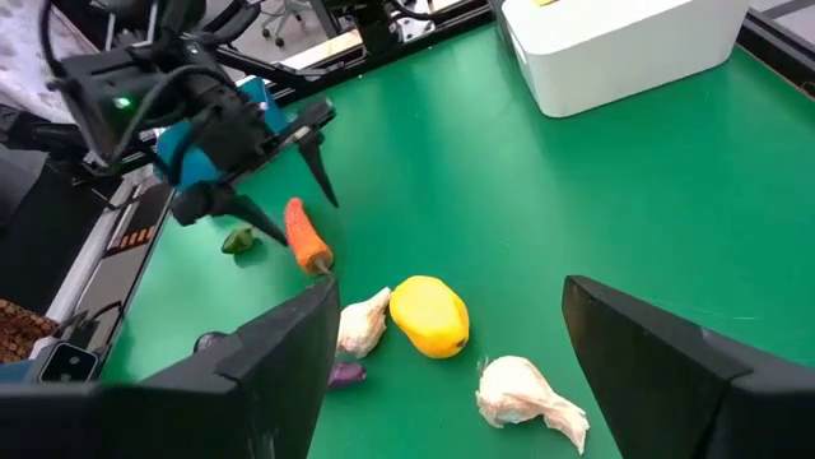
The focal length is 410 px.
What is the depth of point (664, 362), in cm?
6.8
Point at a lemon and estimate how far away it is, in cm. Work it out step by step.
Pixel: (428, 310)
Endpoints: (400, 285), (462, 347)
Size in the image = √((462 - 400)² + (347 - 285)²) = 88 px
Physical size ≈ 6.4 cm
Distance from the camera = focal length × physical size / size in the image = 410 × 6.4 / 88 = 29.8 cm
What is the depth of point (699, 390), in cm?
6.1
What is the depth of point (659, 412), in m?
0.070
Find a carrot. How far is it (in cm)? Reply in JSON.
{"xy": [312, 253], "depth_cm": 39.7}
